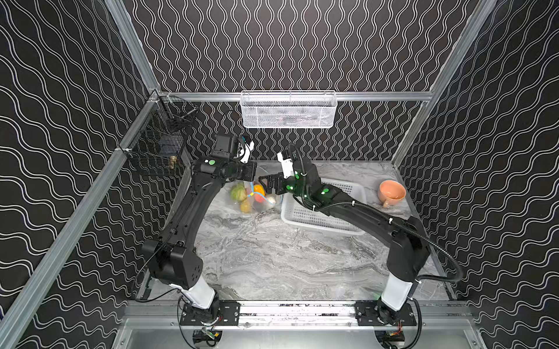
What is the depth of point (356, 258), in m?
0.89
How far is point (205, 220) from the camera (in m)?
0.99
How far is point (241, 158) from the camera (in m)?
0.67
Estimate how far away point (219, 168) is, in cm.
53.5
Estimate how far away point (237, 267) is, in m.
0.87
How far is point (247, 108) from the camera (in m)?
0.86
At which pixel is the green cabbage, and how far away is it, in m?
(238, 191), 1.002 m
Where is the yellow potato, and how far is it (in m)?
(246, 206), 0.964 m
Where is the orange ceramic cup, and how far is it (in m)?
(389, 192), 1.065 m
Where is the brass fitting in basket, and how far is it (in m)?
(172, 158), 0.829 m
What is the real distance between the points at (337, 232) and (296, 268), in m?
0.22
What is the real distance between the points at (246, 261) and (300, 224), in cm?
26.4
